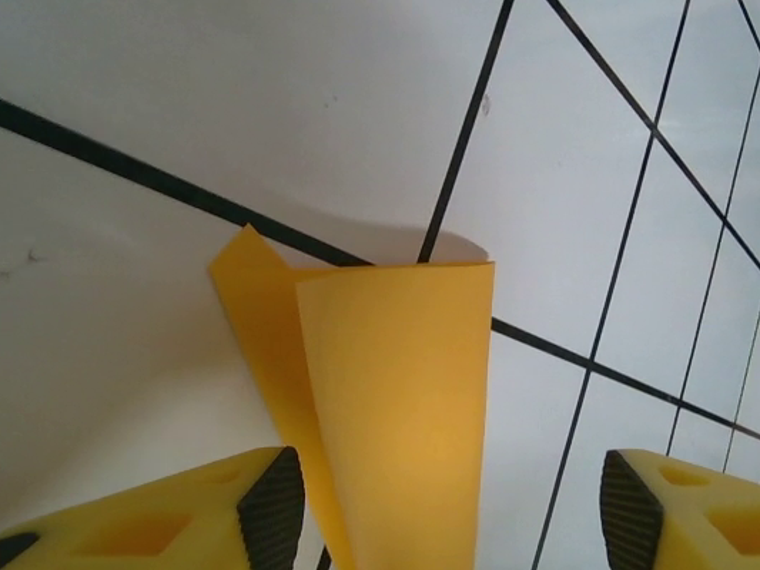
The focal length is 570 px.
Sighting down the gripper, is the orange-yellow paper sheet at (368, 356) within 0.04 metres of that line? Answer yes or no. Yes
How far back from the lens is the orange-yellow paper sheet at (368, 356)? Approximately 0.134 metres
